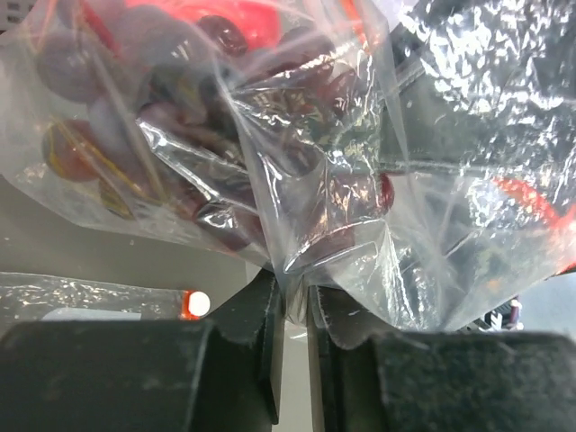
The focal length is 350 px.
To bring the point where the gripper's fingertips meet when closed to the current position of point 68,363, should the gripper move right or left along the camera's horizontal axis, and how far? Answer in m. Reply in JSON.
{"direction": "left", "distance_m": 0.022}

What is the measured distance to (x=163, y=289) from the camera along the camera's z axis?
0.233 m

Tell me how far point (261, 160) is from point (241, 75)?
24 mm

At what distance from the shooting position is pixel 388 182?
107 mm

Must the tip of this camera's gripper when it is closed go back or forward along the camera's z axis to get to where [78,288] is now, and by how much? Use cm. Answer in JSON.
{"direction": "forward", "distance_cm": 5.8}

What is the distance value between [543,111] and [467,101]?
2.7 centimetres

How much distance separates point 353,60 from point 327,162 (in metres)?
0.028

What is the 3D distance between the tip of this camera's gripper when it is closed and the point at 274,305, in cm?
5.6

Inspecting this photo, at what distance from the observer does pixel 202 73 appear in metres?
0.097

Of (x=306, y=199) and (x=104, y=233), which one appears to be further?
(x=104, y=233)

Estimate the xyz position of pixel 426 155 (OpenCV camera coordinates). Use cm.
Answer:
(4.1, -1.9, 10.8)

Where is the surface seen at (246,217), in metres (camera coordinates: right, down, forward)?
(-0.014, 0.000, 0.110)

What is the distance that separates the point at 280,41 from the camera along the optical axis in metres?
0.095

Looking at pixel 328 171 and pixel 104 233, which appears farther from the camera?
pixel 104 233

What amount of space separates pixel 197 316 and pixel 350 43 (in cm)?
19.7

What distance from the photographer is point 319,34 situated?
0.095 metres

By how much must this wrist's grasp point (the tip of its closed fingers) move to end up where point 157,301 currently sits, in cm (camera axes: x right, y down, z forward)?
(-8.9, 3.6, 7.9)

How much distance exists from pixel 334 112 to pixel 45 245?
0.199 m

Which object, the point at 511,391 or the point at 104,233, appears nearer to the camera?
the point at 511,391

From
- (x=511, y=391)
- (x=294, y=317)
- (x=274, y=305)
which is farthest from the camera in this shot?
(x=294, y=317)

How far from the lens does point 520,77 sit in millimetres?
103

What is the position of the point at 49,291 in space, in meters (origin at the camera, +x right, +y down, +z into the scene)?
(-0.139, 0.043, 0.199)

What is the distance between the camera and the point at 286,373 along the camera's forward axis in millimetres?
260

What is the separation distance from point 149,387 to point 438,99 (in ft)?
0.332

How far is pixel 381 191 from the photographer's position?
0.107 m

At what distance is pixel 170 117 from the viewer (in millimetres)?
104

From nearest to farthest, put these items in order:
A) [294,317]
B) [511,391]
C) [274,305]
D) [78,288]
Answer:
[511,391]
[274,305]
[294,317]
[78,288]
